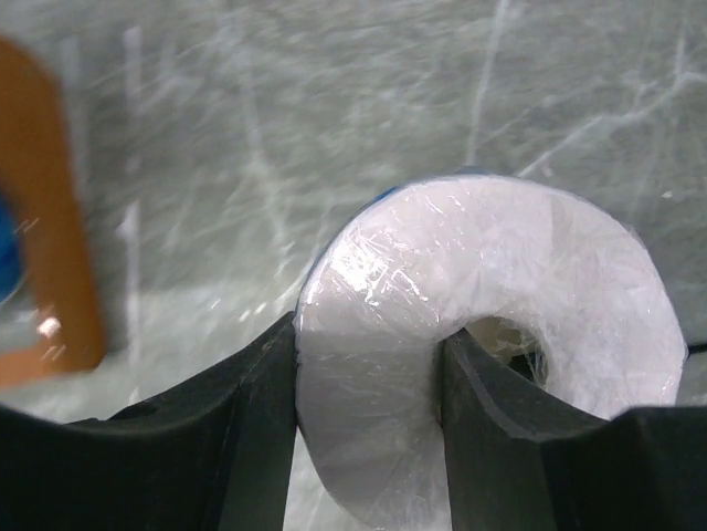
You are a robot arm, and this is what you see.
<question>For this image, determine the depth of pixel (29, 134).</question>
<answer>approximately 27.4 centimeters</answer>
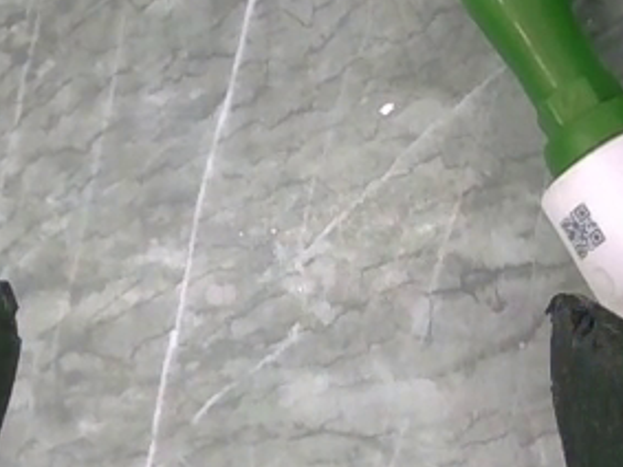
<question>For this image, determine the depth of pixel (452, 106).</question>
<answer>approximately 25.8 centimeters</answer>
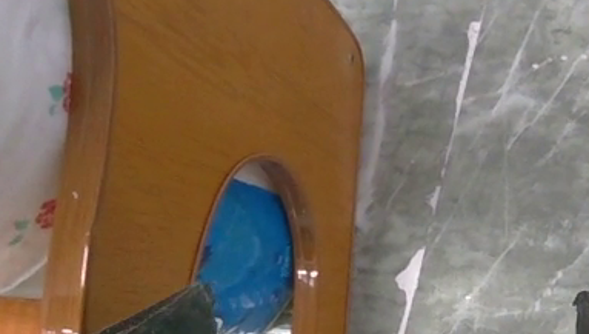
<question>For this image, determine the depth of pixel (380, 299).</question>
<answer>approximately 30.0 centimeters</answer>
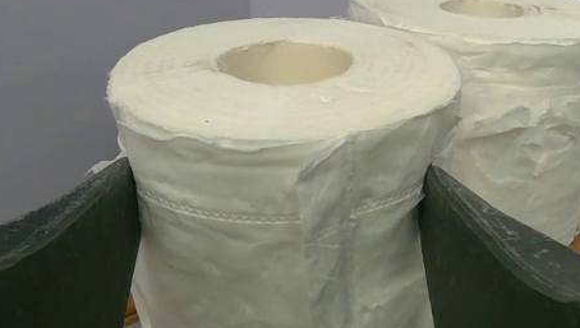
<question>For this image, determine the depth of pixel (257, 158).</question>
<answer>approximately 11.8 centimeters</answer>
